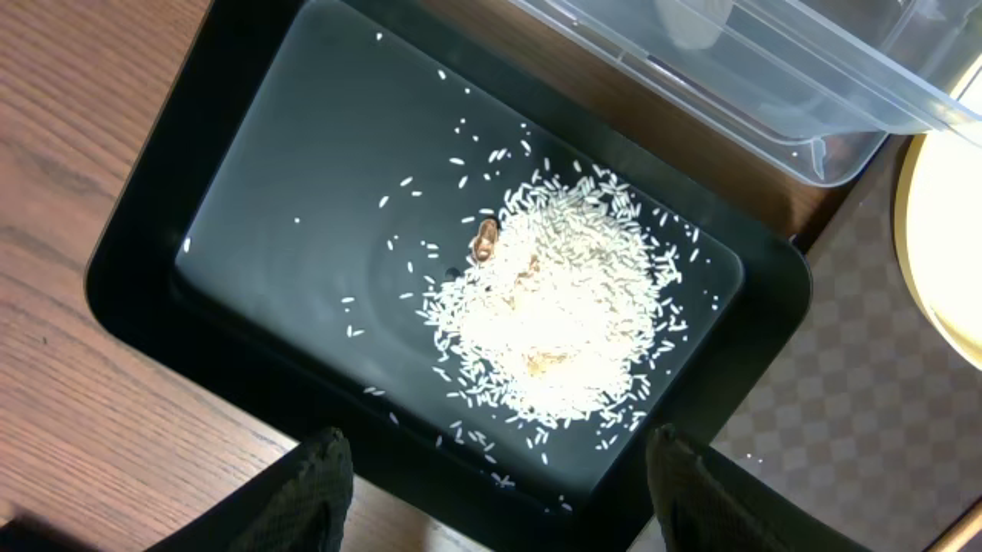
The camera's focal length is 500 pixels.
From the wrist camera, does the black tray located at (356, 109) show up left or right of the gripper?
left
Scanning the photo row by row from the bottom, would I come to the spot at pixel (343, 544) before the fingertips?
yes
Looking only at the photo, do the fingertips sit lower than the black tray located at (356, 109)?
yes
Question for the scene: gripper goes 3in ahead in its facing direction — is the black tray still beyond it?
yes
